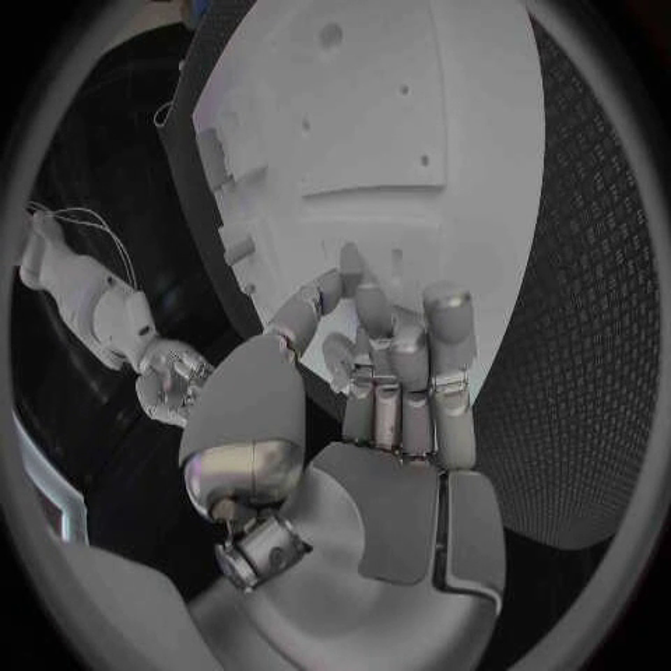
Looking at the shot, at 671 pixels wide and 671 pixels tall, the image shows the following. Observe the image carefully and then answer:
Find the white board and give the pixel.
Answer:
(421,127)

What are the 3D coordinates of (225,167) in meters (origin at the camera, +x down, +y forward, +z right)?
(-0.163, 0.166, -0.133)

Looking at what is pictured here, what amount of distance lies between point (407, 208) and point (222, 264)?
45.6 cm

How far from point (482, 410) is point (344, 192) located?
0.19m

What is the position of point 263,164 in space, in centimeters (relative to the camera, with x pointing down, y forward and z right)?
(-13.2, 14.3, -7.0)

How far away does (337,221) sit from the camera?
0.418 ft

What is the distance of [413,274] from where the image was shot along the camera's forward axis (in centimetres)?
11.2

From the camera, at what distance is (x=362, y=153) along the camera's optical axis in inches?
3.52

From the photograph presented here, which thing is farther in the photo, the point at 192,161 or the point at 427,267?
the point at 192,161

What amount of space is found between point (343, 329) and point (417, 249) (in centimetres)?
11.5

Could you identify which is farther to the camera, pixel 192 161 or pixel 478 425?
pixel 192 161

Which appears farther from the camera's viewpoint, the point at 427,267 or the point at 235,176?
the point at 235,176

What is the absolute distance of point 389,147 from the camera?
7.9 cm

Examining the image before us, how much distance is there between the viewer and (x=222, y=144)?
0.491 ft

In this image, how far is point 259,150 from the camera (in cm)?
13.5

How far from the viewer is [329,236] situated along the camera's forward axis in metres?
0.14

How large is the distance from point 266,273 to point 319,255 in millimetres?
109

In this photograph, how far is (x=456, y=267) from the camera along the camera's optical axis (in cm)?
9.7
